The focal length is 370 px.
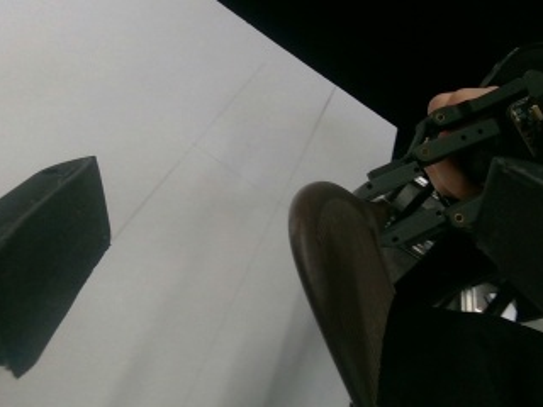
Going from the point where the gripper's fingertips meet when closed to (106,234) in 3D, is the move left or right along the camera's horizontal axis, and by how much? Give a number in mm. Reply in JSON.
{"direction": "left", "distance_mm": 43}

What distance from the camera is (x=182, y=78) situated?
1.195 feet

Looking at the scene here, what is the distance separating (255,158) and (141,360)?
20.3 centimetres

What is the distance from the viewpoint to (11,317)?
0.188ft

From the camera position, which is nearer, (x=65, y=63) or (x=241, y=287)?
(x=241, y=287)

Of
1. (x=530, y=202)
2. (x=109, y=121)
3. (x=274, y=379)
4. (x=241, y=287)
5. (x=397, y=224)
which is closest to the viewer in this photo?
(x=530, y=202)

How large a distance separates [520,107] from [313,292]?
185 millimetres

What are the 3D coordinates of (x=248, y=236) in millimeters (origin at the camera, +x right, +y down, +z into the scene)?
(-19, 27, 299)

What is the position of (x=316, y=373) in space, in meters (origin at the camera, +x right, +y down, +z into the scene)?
(0.032, 0.122, 0.263)

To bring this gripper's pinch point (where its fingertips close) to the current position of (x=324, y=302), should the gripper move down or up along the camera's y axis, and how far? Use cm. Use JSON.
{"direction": "down", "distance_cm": 2.5}

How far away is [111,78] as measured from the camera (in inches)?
12.54

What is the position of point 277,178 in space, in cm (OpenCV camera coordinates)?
(0.5, -2.4, 35.3)

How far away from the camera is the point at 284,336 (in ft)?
0.873

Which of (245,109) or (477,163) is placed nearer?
(477,163)

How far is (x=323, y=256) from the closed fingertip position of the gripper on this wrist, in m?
0.031

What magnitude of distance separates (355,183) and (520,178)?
1.113ft

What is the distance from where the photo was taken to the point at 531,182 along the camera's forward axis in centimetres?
7.2

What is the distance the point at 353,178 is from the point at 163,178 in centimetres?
21.7

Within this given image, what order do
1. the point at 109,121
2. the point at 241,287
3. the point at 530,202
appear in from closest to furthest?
the point at 530,202
the point at 241,287
the point at 109,121

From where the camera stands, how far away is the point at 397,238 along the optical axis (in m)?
0.188

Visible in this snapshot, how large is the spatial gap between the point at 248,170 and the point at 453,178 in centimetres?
17.2

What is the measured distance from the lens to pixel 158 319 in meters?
0.230

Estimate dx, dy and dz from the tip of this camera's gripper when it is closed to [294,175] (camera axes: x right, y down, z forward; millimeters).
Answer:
(19, -23, 259)

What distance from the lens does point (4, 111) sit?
0.254 metres

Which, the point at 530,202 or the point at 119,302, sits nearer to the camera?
the point at 530,202

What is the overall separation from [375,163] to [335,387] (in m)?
0.273

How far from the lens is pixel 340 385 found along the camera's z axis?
26.7 centimetres
